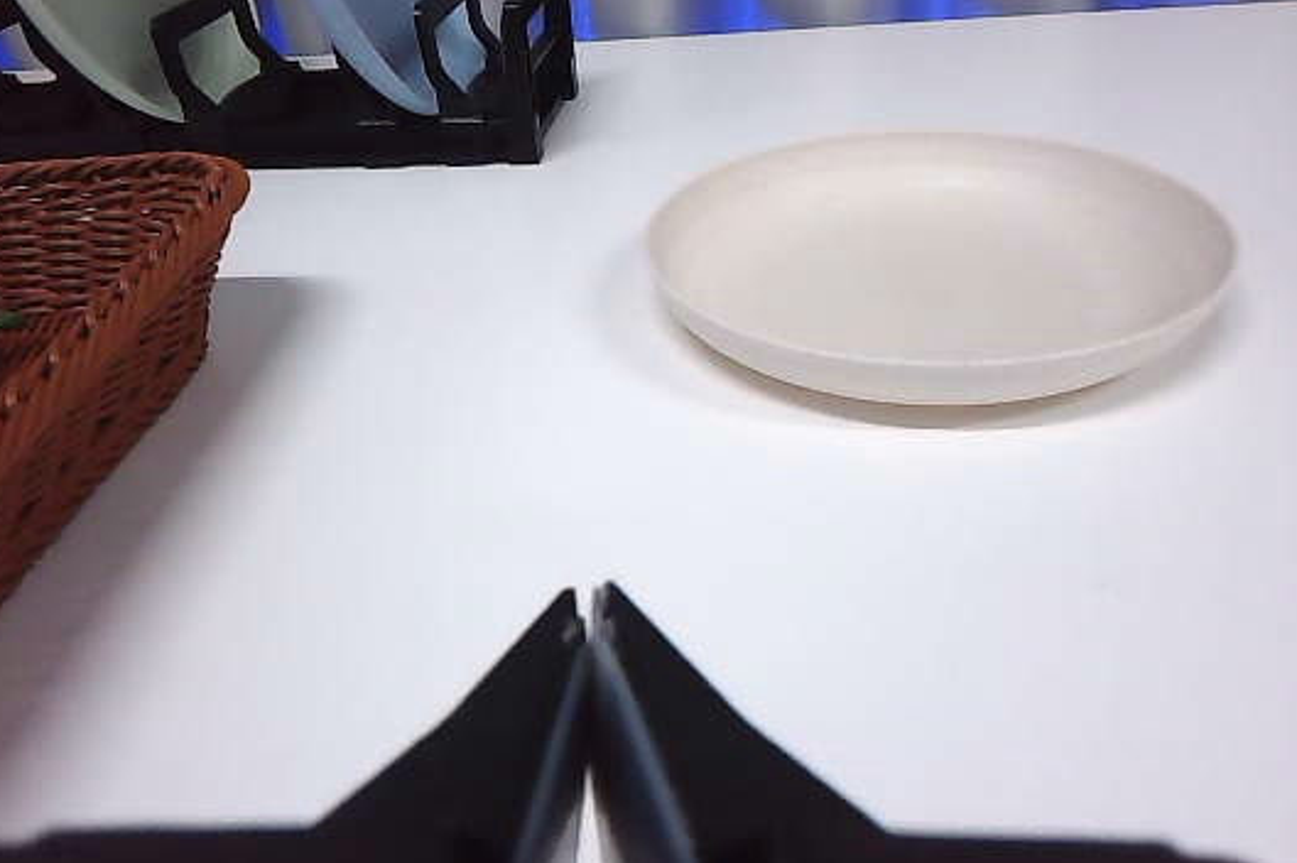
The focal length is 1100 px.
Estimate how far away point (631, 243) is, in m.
0.481
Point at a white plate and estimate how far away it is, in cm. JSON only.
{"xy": [940, 266], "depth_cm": 42.2}
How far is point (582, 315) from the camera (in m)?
0.430
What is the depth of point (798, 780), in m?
0.086
